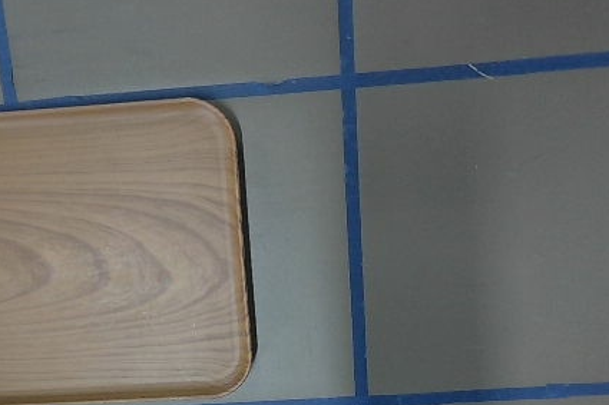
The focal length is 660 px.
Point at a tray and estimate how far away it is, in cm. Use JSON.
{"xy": [33, 255], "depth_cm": 50.5}
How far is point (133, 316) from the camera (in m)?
0.51
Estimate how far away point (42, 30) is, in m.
0.47
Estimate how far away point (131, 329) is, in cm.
51.3
